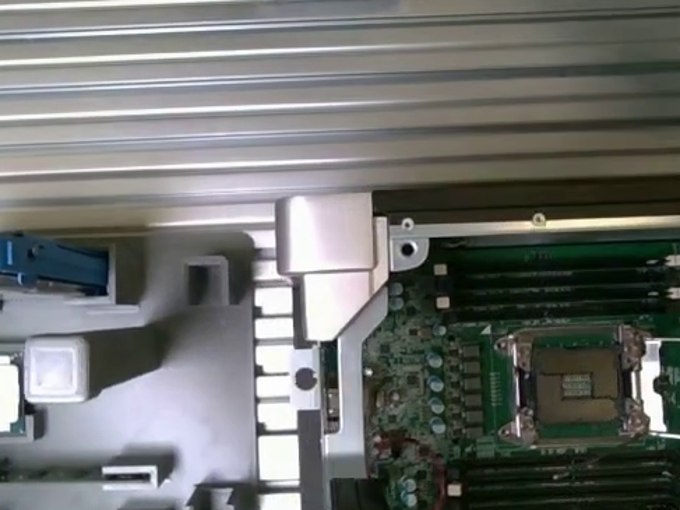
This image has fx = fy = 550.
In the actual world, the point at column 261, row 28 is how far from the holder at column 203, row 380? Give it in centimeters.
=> Best guess: 24.8 centimeters.
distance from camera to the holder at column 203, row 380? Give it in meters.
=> Roughly 0.361 meters.
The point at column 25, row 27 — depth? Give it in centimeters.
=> About 38.7 centimeters.
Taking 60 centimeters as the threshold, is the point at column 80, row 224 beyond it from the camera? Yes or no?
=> no
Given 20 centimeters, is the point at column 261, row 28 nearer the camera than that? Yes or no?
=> no
